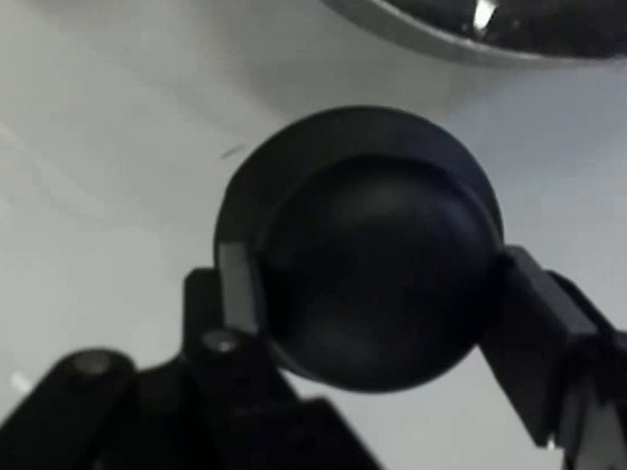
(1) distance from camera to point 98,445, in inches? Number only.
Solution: 4.0
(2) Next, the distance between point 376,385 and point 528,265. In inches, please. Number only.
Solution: 1.4
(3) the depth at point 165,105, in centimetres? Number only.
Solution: 36.6
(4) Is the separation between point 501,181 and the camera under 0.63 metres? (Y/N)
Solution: Y
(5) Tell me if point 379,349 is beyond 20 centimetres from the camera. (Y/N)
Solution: N
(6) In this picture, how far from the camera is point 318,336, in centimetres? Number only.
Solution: 15.9
